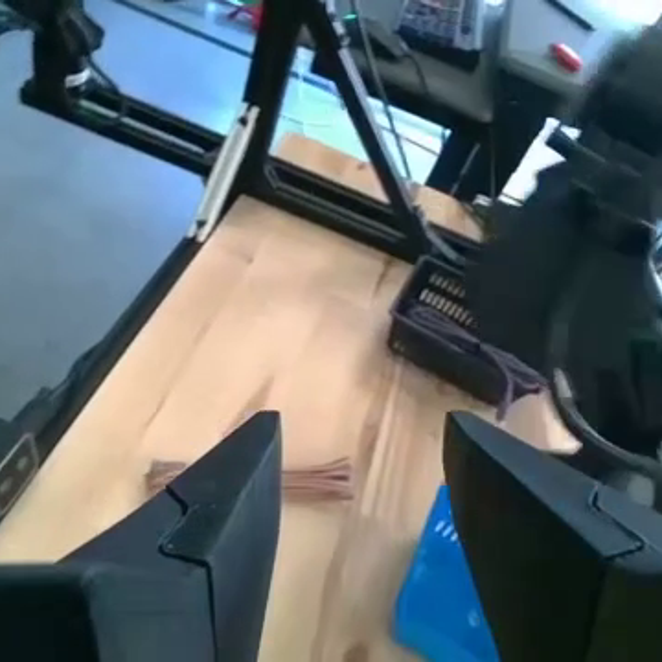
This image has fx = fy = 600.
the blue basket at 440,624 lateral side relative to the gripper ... right
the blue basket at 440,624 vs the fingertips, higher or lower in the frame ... lower
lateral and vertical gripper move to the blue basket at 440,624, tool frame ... right: 6.8 cm / down: 24.6 cm
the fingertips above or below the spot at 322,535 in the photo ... above
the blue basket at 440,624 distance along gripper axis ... 18.9 cm
